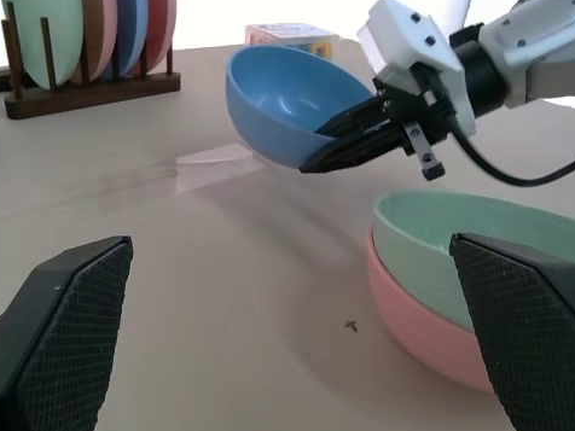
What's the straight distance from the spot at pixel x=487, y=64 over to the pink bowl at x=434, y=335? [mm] 184
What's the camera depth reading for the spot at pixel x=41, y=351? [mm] 60
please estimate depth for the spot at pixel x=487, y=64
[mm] 311
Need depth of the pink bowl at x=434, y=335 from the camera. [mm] 226
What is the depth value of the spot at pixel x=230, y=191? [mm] 404
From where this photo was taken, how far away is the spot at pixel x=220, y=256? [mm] 323
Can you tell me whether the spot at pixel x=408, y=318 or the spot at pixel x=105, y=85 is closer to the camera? spot at pixel x=408, y=318
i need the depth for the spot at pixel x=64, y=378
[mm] 66
